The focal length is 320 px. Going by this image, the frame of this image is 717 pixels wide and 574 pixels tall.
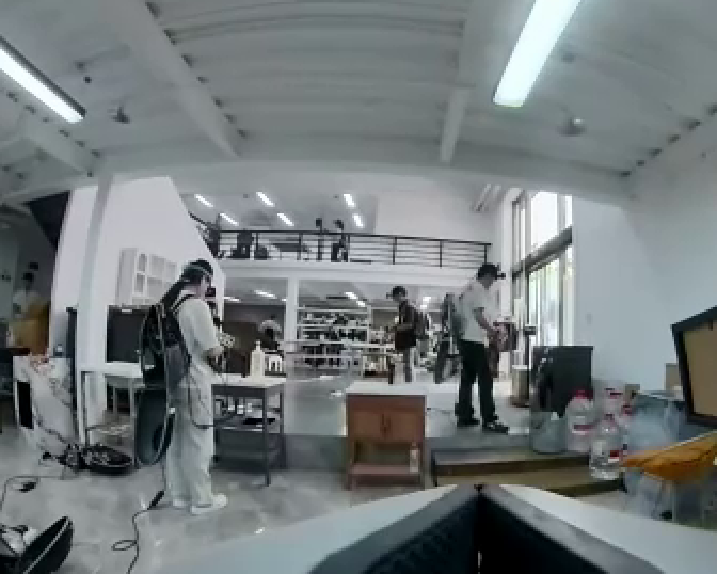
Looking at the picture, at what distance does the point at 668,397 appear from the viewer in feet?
4.451

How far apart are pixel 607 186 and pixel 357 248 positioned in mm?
3828

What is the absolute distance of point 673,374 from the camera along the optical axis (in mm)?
1715

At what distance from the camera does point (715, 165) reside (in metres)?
1.417

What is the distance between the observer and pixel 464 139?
2709mm

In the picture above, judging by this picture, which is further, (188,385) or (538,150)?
(538,150)

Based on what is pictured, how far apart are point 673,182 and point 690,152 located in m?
0.347

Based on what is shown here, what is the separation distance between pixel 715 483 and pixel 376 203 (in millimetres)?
5514

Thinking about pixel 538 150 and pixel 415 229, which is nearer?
pixel 538 150

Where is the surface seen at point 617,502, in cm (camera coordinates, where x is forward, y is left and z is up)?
(145.6, -172.2, -154.6)

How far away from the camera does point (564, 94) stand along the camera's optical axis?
6.034 feet

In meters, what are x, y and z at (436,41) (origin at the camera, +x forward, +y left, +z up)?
(1.737, -0.362, 1.517)

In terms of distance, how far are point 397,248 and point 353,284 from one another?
3.092ft

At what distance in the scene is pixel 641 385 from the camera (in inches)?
84.59

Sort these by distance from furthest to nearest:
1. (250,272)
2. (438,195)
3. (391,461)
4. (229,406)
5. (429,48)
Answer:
(250,272), (438,195), (229,406), (391,461), (429,48)

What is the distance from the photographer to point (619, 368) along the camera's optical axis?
253.2cm

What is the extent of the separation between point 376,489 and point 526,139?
3175 mm

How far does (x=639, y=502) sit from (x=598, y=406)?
49.22 inches

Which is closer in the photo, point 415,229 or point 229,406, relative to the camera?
point 229,406

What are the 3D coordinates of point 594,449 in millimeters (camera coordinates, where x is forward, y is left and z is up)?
(1822, -1744, -1263)

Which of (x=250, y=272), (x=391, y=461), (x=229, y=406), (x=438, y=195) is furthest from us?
(x=250, y=272)

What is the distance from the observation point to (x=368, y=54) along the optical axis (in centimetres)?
196.1

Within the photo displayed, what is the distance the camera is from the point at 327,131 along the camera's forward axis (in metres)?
2.925
